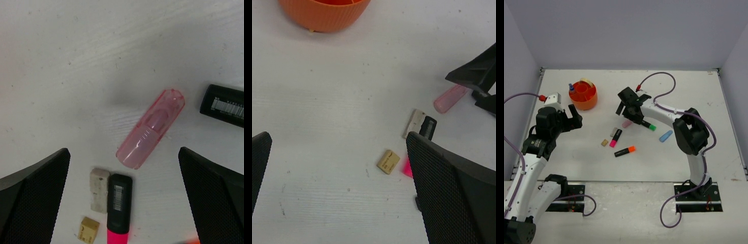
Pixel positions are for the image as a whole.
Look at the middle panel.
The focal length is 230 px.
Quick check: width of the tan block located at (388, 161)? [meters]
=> approx. 0.025 meters
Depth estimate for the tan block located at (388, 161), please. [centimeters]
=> approx. 35.0 centimeters
